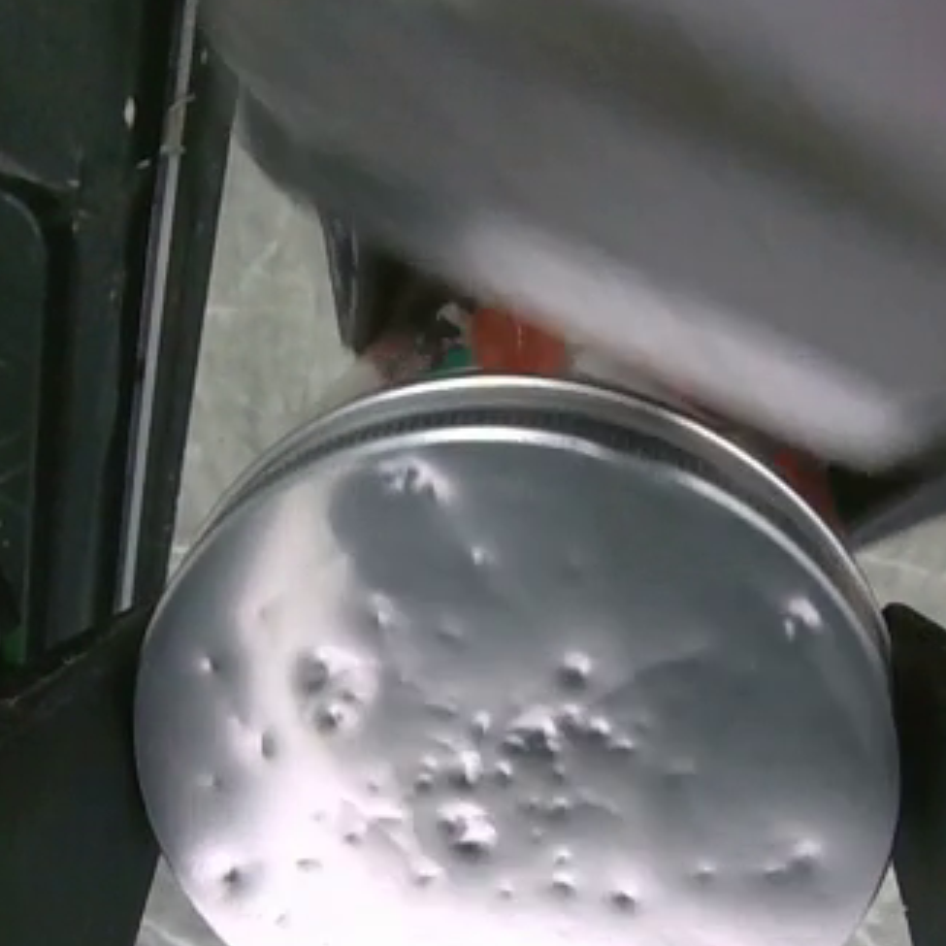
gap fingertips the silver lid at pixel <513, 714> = 1.3 inches.
